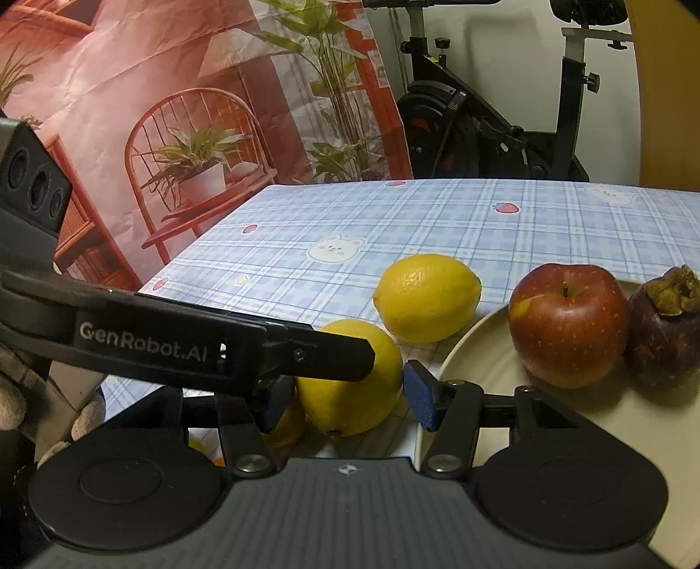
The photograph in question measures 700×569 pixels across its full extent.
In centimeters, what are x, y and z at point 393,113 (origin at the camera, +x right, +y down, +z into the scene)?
(16.8, -61.6, 103.5)

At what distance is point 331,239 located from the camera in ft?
1.15

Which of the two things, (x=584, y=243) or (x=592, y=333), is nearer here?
(x=592, y=333)

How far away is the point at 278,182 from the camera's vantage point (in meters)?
0.95

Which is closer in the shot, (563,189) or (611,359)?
(611,359)

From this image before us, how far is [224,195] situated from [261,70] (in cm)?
38.9

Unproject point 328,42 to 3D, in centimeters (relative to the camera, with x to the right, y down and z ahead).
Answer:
(-5.6, -77.3, 81.9)

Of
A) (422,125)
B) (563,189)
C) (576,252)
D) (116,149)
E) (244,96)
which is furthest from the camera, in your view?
(422,125)

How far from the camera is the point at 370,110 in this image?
0.99 m

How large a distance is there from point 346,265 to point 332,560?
27.4 cm

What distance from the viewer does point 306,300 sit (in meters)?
0.28

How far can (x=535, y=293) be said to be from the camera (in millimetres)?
128

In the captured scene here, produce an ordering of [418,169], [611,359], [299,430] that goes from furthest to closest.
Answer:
[418,169] > [299,430] > [611,359]

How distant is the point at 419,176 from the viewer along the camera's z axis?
126.7 centimetres

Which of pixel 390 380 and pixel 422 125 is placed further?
pixel 422 125

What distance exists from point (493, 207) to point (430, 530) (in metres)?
0.32

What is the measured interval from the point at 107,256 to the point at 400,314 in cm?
91.0

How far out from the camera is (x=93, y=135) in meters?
0.59

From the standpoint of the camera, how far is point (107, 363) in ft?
0.20

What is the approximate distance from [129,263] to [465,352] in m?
0.94

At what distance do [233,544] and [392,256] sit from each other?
269 millimetres

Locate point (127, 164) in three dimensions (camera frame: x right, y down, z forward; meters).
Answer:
(-0.590, -0.327, 0.684)

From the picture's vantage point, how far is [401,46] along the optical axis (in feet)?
3.06
